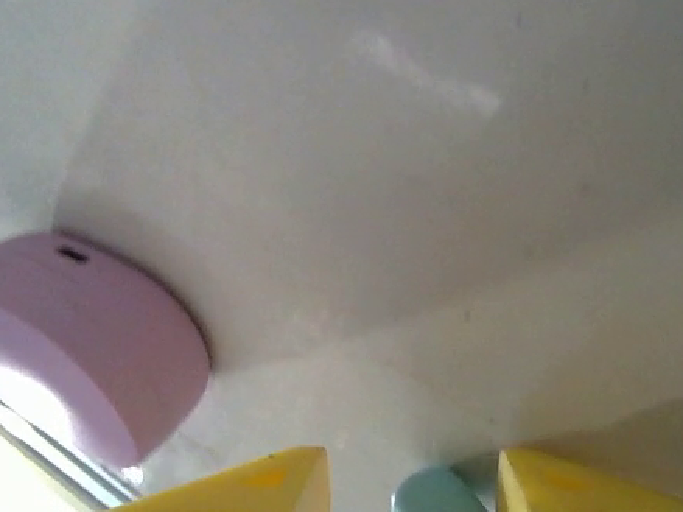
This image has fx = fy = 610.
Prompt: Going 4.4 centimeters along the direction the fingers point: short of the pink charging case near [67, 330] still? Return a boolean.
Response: False

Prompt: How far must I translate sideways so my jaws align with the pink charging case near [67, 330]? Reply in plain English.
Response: The left-right offset of the pink charging case near [67, 330] with respect to the end effector is 6.0 centimeters to the left.

